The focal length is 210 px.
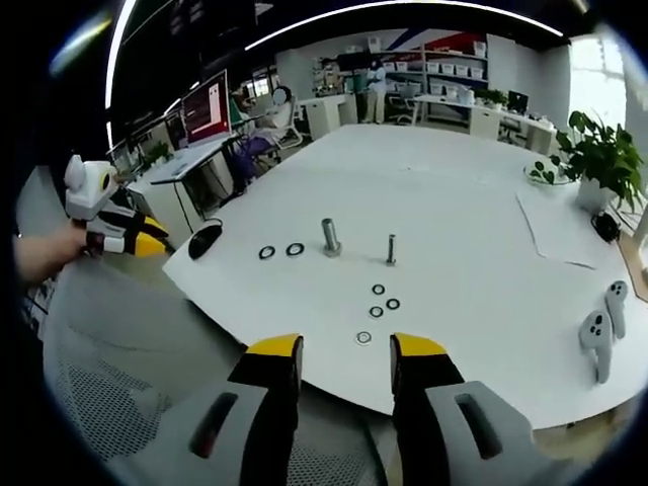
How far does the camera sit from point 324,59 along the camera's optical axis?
144.06 inches

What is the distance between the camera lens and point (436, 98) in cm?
235.6

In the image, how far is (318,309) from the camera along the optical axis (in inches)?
11.81

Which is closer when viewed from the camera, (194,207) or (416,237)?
(416,237)

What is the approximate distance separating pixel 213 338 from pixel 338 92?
4.967m

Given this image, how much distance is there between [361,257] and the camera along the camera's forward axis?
0.363 m

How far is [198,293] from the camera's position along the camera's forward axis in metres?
0.352

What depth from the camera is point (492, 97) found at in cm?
194.9

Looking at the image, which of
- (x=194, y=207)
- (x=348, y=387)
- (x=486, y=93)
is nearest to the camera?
(x=348, y=387)

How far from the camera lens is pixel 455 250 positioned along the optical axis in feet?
1.107

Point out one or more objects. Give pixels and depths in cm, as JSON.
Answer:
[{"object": "table", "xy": [476, 203], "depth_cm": 42.9}]

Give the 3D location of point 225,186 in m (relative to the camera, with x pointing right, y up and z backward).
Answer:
(-1.279, 0.629, -2.132)

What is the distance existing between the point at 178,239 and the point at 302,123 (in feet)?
9.942

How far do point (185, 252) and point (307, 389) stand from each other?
0.465 meters

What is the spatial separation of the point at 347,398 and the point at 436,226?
1.111 ft

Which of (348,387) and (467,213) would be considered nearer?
(348,387)

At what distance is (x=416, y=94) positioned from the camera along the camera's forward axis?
4030mm

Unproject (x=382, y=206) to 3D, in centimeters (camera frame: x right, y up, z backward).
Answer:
(9.8, 8.0, -46.4)
